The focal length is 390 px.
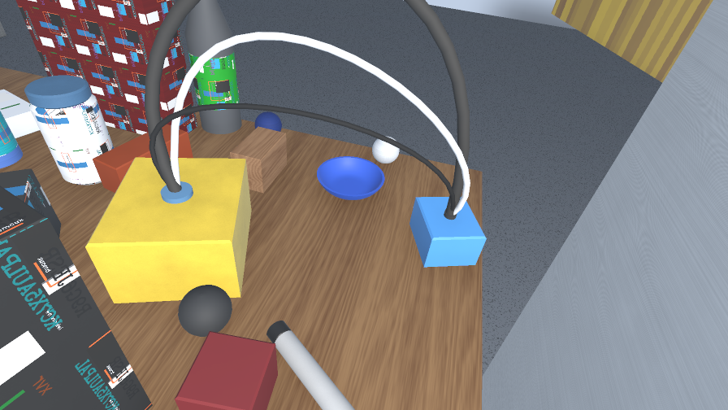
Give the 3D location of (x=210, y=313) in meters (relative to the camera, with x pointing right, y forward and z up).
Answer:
(-0.124, 0.313, -0.088)

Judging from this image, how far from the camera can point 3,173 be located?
0.361 m

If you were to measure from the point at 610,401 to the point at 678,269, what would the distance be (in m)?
0.165

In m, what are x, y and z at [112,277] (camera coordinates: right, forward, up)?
(-0.213, 0.328, -0.062)

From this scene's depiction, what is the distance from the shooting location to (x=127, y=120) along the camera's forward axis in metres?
0.556

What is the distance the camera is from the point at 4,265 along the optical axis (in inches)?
6.37

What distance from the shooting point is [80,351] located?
0.697 ft

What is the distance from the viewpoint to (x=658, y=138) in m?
0.449

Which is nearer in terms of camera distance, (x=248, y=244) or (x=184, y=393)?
(x=184, y=393)

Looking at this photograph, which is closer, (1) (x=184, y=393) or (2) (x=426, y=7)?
(1) (x=184, y=393)

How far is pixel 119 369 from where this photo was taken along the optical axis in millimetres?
244

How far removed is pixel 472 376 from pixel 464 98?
0.239m

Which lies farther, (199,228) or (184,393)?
(199,228)

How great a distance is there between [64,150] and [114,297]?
0.659 feet

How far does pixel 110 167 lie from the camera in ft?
1.422

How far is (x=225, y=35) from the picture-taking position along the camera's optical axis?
51.3 cm

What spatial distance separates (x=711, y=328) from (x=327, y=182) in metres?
0.406

